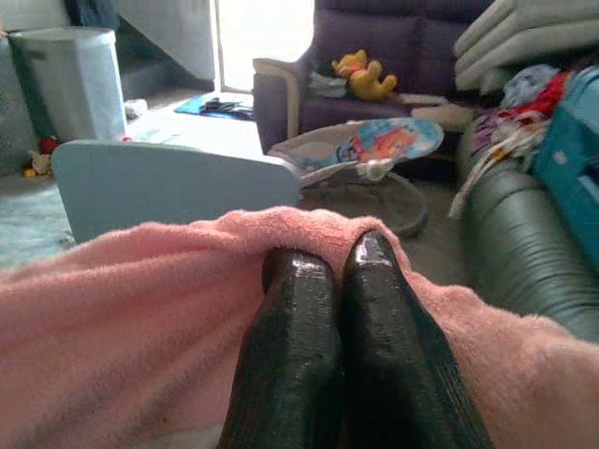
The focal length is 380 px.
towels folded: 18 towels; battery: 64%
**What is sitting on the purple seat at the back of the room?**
A yellow stuffed bear

**How far away from the viewer does the baby bouncer at 374,145 sit in mm?**
1581

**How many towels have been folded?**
18 towels

**nearer the camera? the spot at 94,303 or the spot at 478,221**
spot at 94,303

**Which one is deeper in the image, the dark green sofa at 524,234 or the spot at 264,220?**
dark green sofa at 524,234

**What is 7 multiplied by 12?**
84

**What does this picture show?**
Two shiny black gripper fingers are at a pink cloth in a cluttered living room with seating, a bin and a baby seat.

**Is the gap between the camera and the spot at 21,299 smaller than 200 mm? Yes or no?**
yes

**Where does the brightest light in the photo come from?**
It comes from the bright opening at the top of the picture, which is washed out to white.

